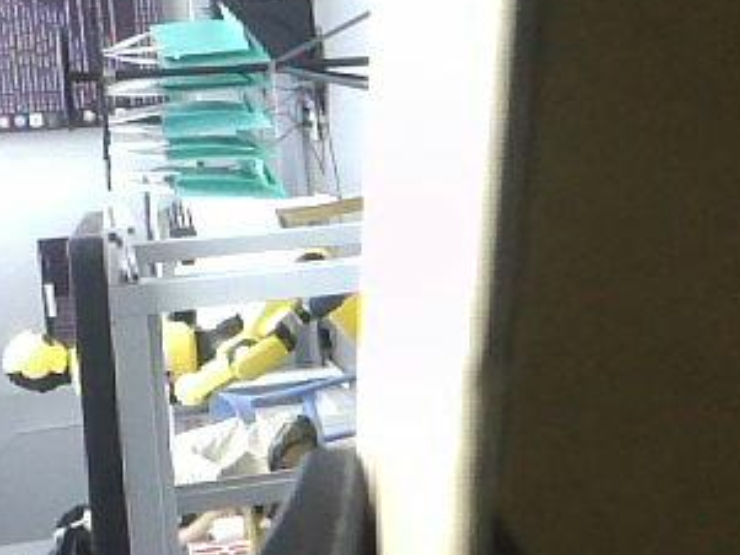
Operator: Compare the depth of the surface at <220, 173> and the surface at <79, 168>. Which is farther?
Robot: surface at <79, 168>
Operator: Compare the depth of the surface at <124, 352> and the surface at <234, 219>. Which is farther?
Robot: surface at <234, 219>
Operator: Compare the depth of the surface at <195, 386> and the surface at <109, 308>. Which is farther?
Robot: surface at <195, 386>
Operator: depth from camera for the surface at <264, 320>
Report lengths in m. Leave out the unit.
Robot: 3.07
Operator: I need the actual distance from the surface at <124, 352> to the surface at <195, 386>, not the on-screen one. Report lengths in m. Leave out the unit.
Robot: 1.54
